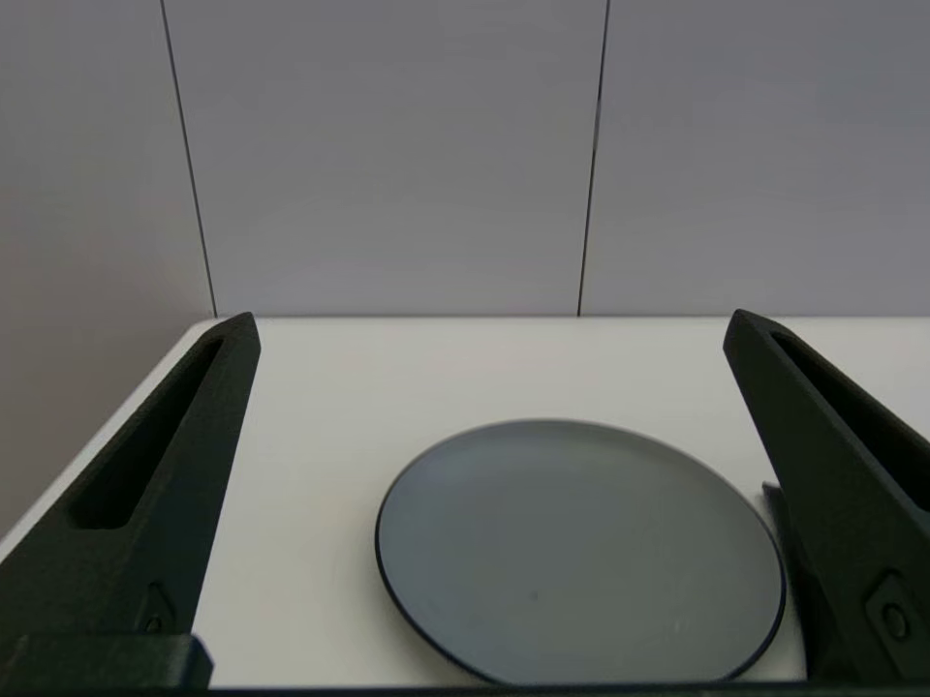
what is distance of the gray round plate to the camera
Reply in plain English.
Along the camera's viewing axis, the gray round plate is 0.366 meters out.

